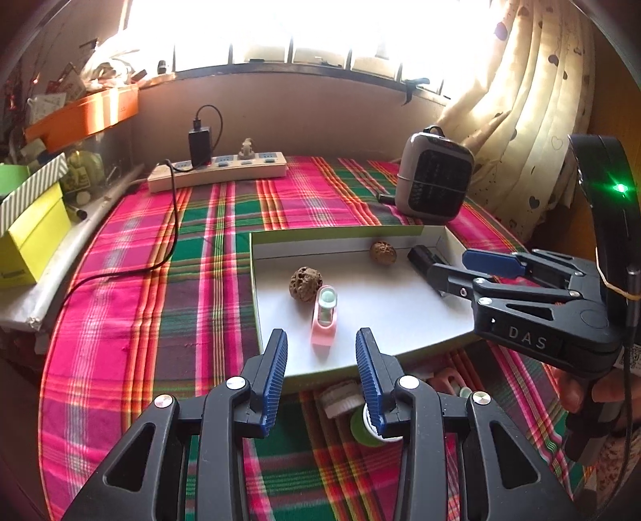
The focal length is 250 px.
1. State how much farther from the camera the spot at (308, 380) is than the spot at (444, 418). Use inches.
3.1in
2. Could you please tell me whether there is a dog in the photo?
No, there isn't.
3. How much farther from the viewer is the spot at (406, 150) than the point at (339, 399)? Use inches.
6.5in
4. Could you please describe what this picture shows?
A table with a colourful plaid cloth holds a shallow white tray containing two brown balls and a small pink object, with black gripper jaws in the foreground, another black gripper held at the right, and a curtain and bright window behind.
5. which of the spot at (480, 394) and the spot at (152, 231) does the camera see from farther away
the spot at (152, 231)
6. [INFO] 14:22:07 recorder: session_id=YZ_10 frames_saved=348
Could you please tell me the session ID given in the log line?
YZ_10
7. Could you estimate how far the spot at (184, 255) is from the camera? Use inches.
9.6in
